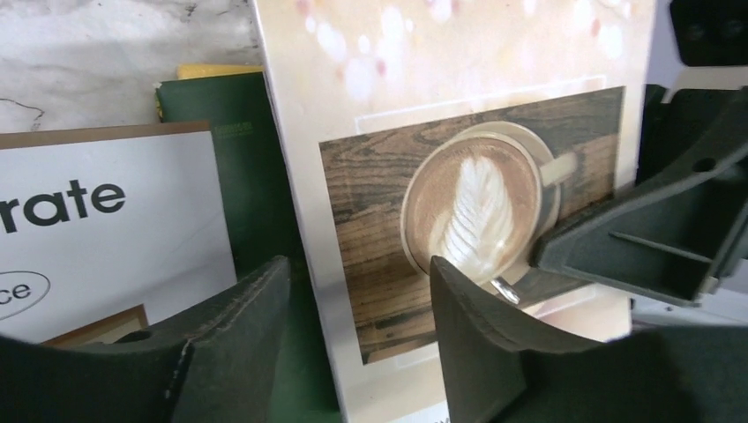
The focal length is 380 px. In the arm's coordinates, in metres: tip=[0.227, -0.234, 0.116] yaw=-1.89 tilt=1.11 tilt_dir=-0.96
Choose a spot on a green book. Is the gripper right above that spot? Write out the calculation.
Green book: at (224, 100)
Going straight down, the gripper lands at: (359, 264)
Error right in the picture ≈ -0.019 m
Error up in the picture ≈ 0.068 m
Picture right, in the arm's axes = (cos(yaw), sin(yaw)) = (cos(-1.89), sin(-1.89)) = (-0.314, -0.949)
Picture up, in the arm's axes = (-sin(yaw), cos(yaw)) = (0.949, -0.314)
Move = error right × picture right + error up × picture up = -0.019 × (-0.314, -0.949) + 0.068 × (0.949, -0.314) = (0.070, -0.003) m
Goal = tip + move = (0.227, -0.234) + (0.070, -0.003) = (0.297, -0.237) m
Distance to move = √(0.070² + (-0.003)²) = 0.070 m
Lined up (within 0.02 m)? 0.070 ≥ 0.02, so no
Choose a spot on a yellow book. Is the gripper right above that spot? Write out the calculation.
Yellow book: at (196, 68)
Going straight down, the gripper lands at: (359, 264)
Error right in the picture ≈ -0.019 m
Error up in the picture ≈ 0.089 m
Picture right, in the arm's axes = (cos(yaw), sin(yaw)) = (cos(-1.89), sin(-1.89)) = (-0.314, -0.949)
Picture up, in the arm's axes = (-sin(yaw), cos(yaw)) = (0.949, -0.314)
Move = error right × picture right + error up × picture up = -0.019 × (-0.314, -0.949) + 0.089 × (0.949, -0.314) = (0.090, -0.010) m
Goal = tip + move = (0.227, -0.234) + (0.090, -0.010) = (0.317, -0.244) m
Distance to move = √(0.090² + (-0.010)²) = 0.091 m
Lined up (within 0.02 m)? 0.091 ≥ 0.02, so no
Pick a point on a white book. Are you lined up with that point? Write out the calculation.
White book: at (458, 103)
Going straight down, the gripper lands at: (359, 264)
Error right in the picture ≈ 0.025 m
Error up in the picture ≈ 0.062 m
Picture right, in the arm's axes = (cos(yaw), sin(yaw)) = (cos(-1.89), sin(-1.89)) = (-0.314, -0.949)
Picture up, in the arm's axes = (-sin(yaw), cos(yaw)) = (0.949, -0.314)
Move = error right × picture right + error up × picture up = 0.025 × (-0.314, -0.949) + 0.062 × (0.949, -0.314) = (0.051, -0.043) m
Goal = tip + move = (0.227, -0.234) + (0.051, -0.043) = (0.278, -0.277) m
Distance to move = √(0.051² + (-0.043)²) = 0.067 m
Lined up (within 0.02 m)? 0.067 ≥ 0.02, so no
